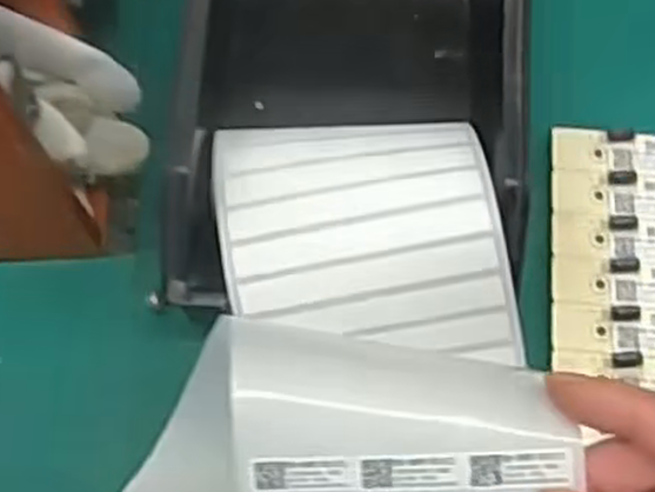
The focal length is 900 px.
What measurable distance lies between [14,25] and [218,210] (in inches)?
3.79

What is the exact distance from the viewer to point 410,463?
0.847ft

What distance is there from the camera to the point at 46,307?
50.3 centimetres

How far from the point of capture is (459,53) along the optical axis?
414 mm

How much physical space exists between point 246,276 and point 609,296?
5.98 inches

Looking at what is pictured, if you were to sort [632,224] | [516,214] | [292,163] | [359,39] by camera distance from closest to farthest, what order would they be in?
[516,214], [292,163], [632,224], [359,39]

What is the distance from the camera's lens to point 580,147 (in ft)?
1.284

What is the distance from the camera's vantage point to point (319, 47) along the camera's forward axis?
1.366 ft

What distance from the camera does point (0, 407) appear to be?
1.596 ft

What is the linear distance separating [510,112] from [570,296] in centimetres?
9.2

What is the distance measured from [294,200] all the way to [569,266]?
0.121 metres

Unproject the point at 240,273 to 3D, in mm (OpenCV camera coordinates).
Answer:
(-32, 10, 327)

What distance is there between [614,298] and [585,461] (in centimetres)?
12.6

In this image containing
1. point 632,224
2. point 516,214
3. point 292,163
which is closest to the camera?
point 516,214

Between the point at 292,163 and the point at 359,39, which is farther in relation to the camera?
the point at 359,39

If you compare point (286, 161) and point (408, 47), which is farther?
point (408, 47)

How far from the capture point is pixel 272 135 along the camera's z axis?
1.153 ft

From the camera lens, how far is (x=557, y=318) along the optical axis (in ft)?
1.208

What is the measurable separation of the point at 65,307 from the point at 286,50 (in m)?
0.204

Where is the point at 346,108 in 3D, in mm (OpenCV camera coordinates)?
(8, -62, 401)

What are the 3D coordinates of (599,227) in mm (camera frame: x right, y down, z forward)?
(115, -8, 380)

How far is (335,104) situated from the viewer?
403mm

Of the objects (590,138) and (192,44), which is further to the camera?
(590,138)
